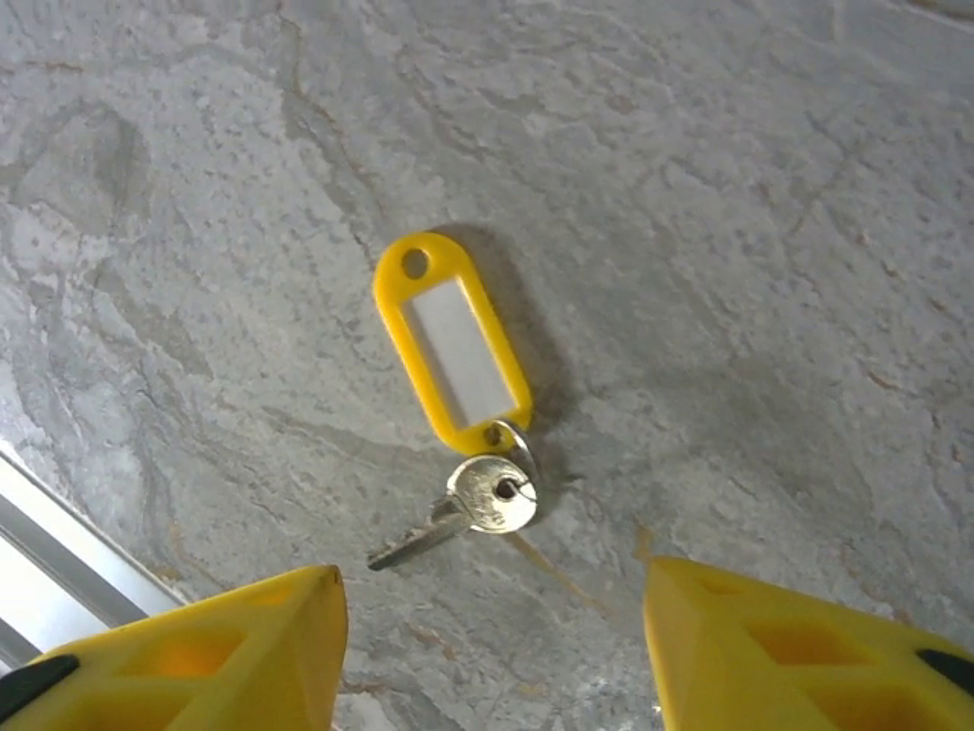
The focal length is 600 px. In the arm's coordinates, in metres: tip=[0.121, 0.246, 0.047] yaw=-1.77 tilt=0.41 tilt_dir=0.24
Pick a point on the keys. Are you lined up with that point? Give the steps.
Keys: pixel (458, 367)
Going straight down, the gripper lands at: (522, 524)
Error right in the image ≈ -0.014 m
Error up in the image ≈ 0.033 m
Image right, in the arm's axes = (cos(yaw), sin(yaw)) = (cos(-1.77), sin(-1.77)) = (-0.198, -0.980)
Image up, in the arm's axes = (-sin(yaw), cos(yaw)) = (0.980, -0.198)
Move = error right × image right + error up × image up = -0.014 × (-0.198, -0.980) + 0.033 × (0.980, -0.198) = (0.035, 0.007) m
Goal = tip + move = (0.121, 0.246) + (0.035, 0.007) = (0.156, 0.253) m
Length of the move = √(0.035² + 0.007²) = 0.036 m
Lined up (within 0.02 m)? 0.036 ≥ 0.02, so no
